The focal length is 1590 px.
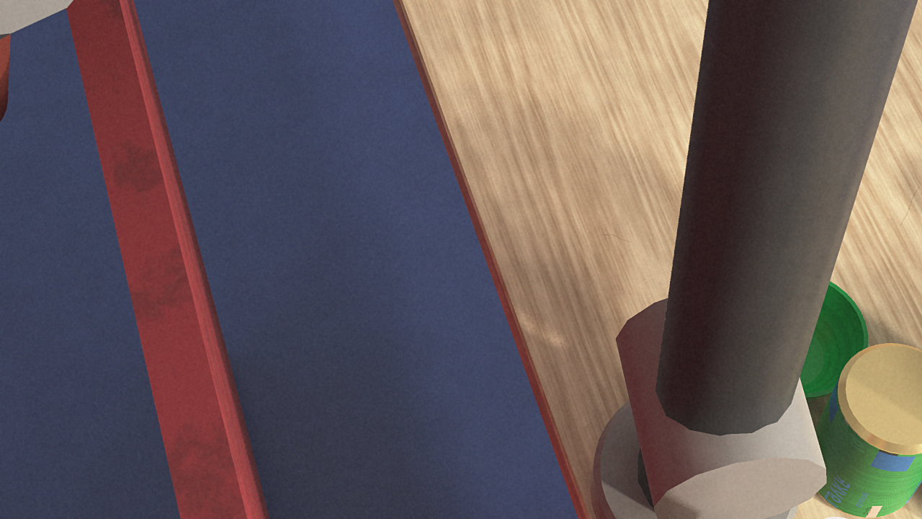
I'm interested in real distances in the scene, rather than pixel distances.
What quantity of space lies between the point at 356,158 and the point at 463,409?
1.249 feet

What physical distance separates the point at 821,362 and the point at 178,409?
661mm

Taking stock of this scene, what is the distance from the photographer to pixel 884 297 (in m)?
1.118

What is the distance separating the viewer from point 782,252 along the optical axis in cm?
70.2

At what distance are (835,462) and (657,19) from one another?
1.342 ft

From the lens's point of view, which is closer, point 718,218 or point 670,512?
point 718,218

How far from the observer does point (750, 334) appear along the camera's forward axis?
0.768m

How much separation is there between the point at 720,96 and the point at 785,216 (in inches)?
2.89

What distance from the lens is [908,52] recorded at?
1.228 m

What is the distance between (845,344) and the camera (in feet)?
3.543

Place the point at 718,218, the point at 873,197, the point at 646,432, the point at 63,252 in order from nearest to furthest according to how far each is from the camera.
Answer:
the point at 718,218 → the point at 646,432 → the point at 873,197 → the point at 63,252

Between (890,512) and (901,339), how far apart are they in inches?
5.22

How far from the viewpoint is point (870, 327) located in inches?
43.53

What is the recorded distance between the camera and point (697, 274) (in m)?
0.749

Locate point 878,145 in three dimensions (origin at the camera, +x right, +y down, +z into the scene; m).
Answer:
(0.310, -0.084, 1.183)

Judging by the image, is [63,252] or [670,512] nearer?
[670,512]

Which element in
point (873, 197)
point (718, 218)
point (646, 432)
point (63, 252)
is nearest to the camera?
point (718, 218)

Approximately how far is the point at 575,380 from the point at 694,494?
0.204 m

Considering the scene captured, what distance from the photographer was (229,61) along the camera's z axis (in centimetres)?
213.1

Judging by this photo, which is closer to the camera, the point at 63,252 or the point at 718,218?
the point at 718,218

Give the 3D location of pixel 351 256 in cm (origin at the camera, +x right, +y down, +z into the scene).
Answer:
(-13.5, -0.4, 197.8)

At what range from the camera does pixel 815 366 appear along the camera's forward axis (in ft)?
3.561

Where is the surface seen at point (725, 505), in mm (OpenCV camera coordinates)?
(152, 141, 916)
